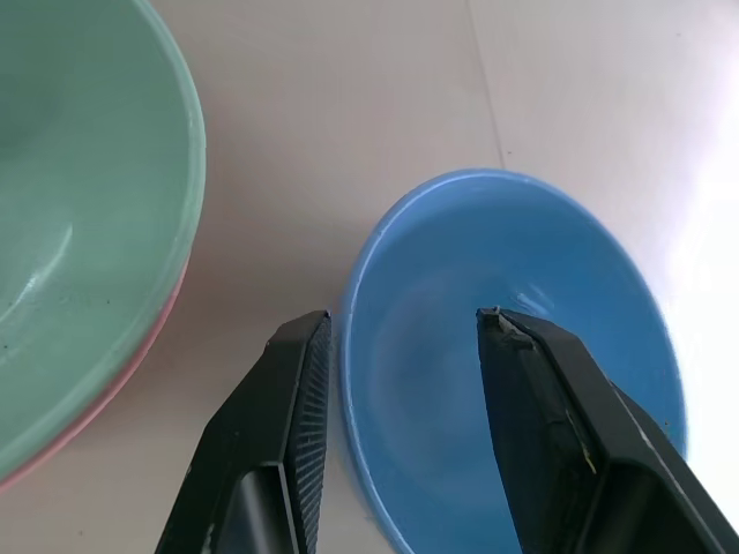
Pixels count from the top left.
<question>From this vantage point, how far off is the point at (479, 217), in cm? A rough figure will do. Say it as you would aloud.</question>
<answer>fifteen centimetres</answer>
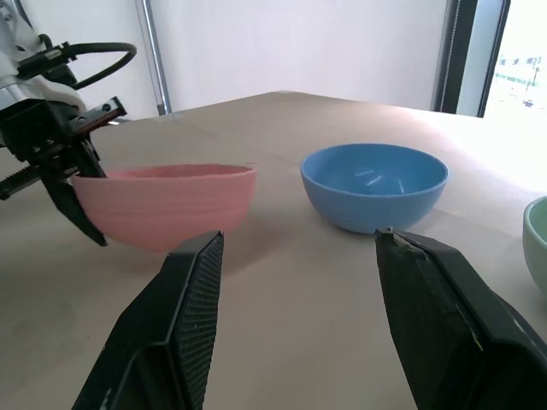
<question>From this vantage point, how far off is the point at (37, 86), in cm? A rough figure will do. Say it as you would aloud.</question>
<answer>twenty-three centimetres</answer>
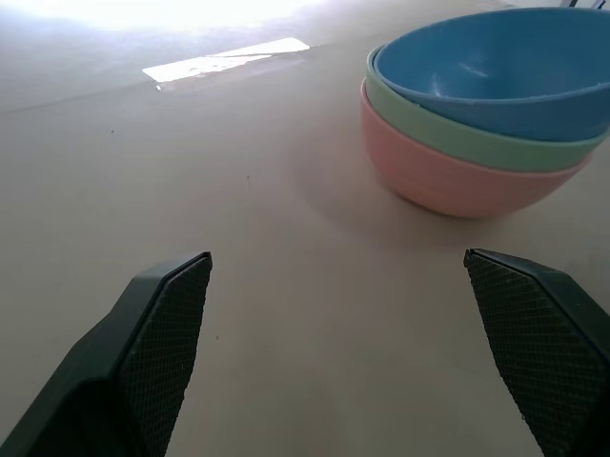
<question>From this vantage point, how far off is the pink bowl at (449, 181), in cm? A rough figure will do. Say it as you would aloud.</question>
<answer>nineteen centimetres</answer>
